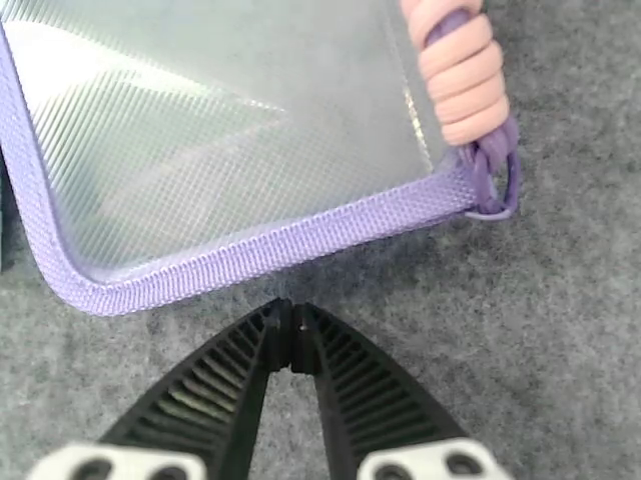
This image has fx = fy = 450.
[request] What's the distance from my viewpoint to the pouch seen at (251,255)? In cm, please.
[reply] 12.5
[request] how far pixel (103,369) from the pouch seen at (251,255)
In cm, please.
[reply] 6.0
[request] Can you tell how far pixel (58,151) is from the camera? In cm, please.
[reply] 14.7
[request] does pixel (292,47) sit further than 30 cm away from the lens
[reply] no
